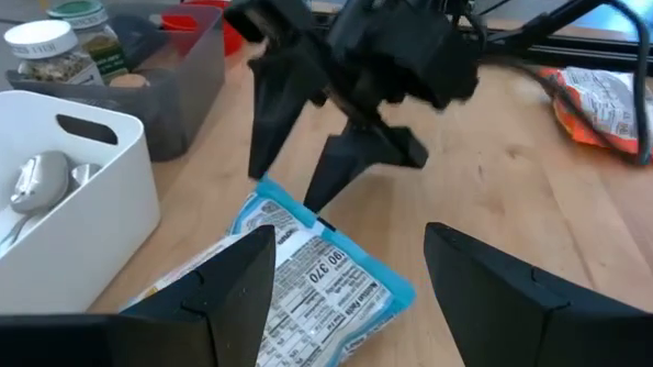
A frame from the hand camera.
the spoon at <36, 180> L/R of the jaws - Left.
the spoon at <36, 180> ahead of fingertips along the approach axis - 15.4cm.
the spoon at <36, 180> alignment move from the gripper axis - 22.4cm left / 4.2cm down.
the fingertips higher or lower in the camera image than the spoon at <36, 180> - Lower.
